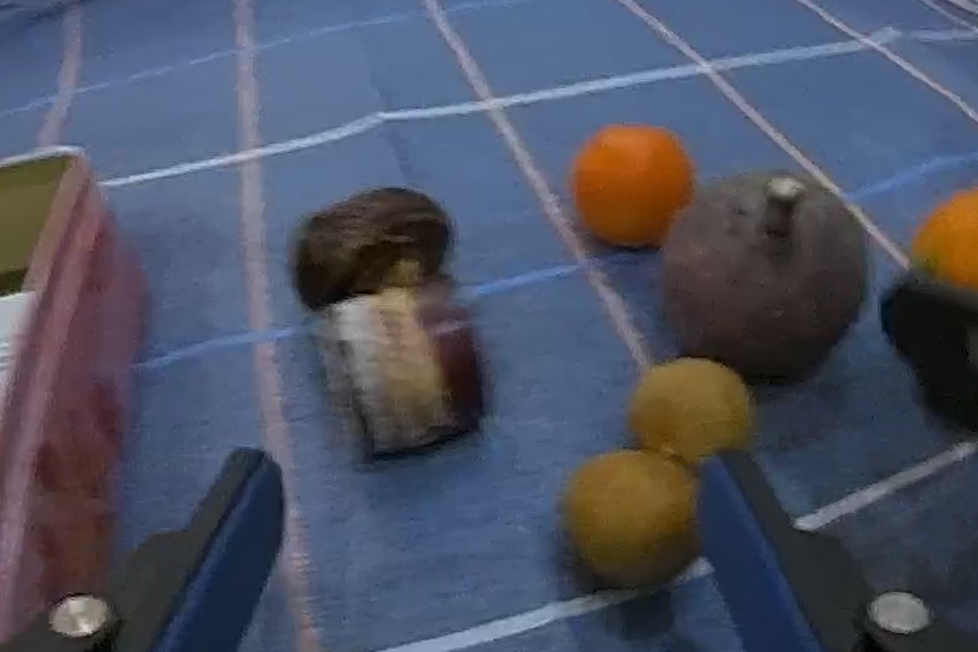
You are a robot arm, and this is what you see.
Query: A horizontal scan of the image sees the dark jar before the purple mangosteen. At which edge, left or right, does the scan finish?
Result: right
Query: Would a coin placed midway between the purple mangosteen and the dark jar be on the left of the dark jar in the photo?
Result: no
